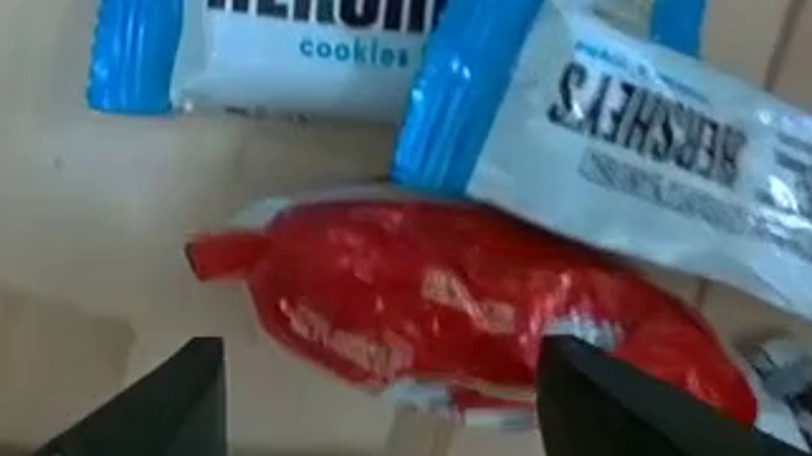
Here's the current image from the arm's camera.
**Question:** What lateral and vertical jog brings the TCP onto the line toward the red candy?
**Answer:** 1 mm to the right / 11 mm up

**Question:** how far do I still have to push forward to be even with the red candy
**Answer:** 5 mm

